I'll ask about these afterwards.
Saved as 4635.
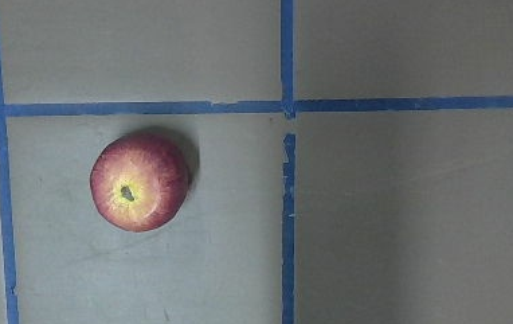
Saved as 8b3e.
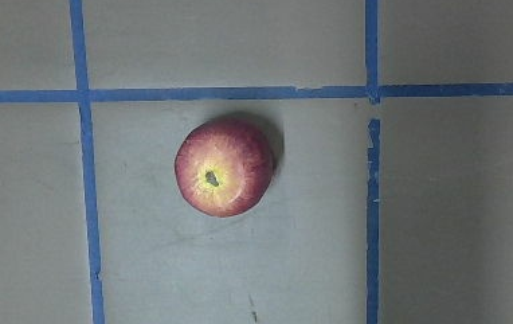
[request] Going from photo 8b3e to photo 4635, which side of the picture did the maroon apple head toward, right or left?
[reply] Left
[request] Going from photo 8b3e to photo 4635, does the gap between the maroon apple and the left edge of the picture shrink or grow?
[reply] Shrink
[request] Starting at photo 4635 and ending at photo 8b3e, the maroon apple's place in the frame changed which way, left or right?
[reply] Right
